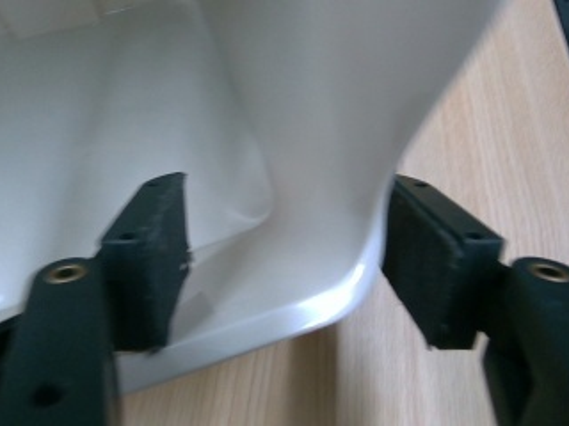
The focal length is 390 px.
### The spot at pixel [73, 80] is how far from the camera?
Roughly 6.6 inches.

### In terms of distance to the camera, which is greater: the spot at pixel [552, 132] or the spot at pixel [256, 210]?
The spot at pixel [552, 132].

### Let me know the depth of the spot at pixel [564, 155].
Roughly 6.6 inches.

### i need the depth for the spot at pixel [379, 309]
Roughly 5.5 inches.

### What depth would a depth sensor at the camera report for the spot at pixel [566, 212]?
Roughly 6.2 inches.

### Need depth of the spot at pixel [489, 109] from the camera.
Roughly 6.9 inches.

